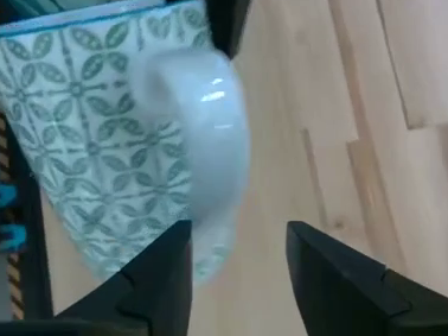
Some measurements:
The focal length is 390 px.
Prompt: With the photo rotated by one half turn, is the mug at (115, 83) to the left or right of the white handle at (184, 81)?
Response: right

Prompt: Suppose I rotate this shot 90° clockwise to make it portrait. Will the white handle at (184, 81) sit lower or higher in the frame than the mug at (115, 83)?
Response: lower

